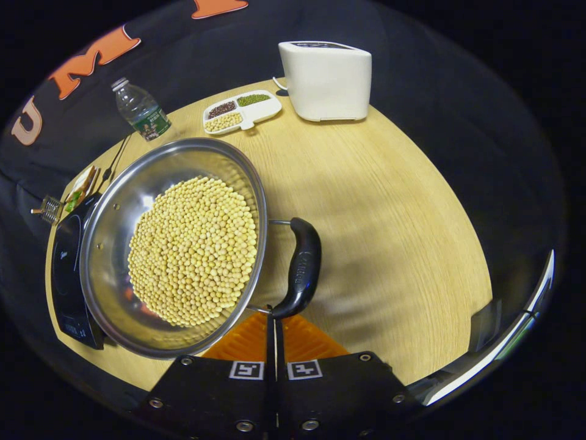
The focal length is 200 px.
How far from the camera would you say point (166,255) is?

Roughly 20.9 cm from the viewpoint.

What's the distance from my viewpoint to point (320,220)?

21.9 cm or so.

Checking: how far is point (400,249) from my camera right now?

Close to 19.3 cm.

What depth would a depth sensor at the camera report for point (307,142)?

28.0 cm or so.

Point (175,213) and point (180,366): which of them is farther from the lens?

Point (175,213) is further away.

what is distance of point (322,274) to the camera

About 19.1 cm from the camera.

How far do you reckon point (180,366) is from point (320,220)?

About 19.6 cm, straight-line.

